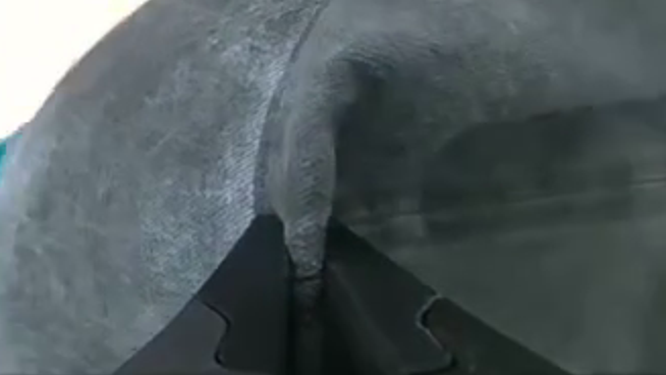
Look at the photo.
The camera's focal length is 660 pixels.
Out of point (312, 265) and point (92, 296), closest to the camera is point (312, 265).
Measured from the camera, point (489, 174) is 0.147 meters away.
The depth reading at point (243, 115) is 0.127 meters.
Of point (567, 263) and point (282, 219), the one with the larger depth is point (567, 263).
